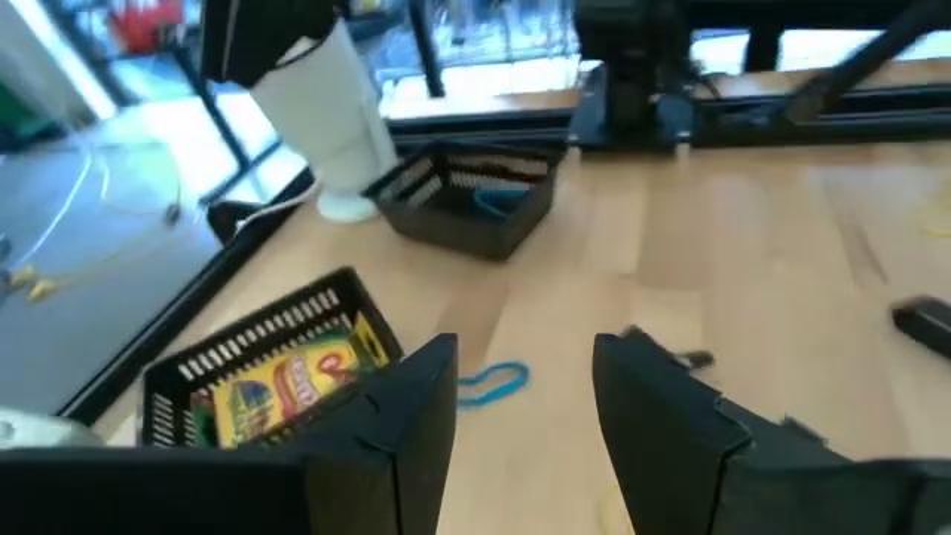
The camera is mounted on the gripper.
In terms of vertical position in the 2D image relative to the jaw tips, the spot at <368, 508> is further down.
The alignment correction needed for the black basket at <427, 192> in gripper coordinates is 6.6 cm to the left and 3.7 cm down.
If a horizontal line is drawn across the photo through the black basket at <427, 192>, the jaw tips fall below it.
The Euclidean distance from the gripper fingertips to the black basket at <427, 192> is 40.5 cm.
